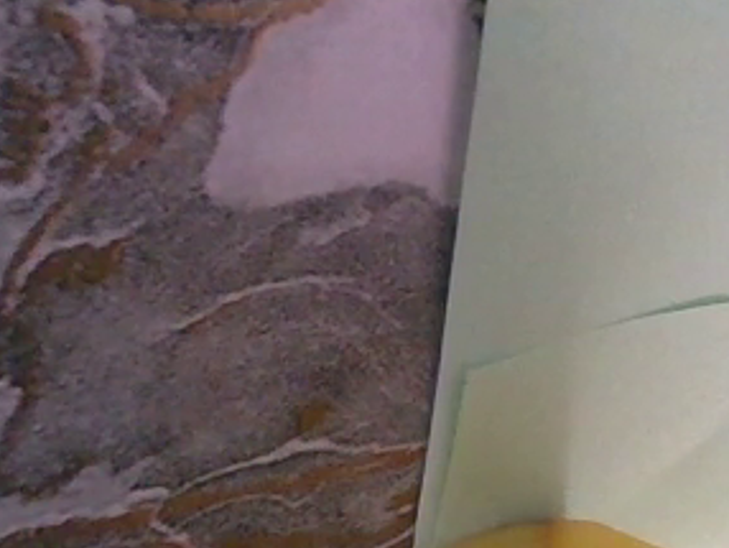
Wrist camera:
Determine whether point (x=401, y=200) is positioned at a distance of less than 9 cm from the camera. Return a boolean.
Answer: True
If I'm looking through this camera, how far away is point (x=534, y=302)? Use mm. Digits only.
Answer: 77
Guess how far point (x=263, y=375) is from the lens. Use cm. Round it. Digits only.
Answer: 7
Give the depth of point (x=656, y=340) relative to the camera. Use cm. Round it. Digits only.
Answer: 8
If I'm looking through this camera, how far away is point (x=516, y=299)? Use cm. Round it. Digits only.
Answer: 8
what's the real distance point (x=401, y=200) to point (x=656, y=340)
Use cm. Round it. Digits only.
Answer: 3
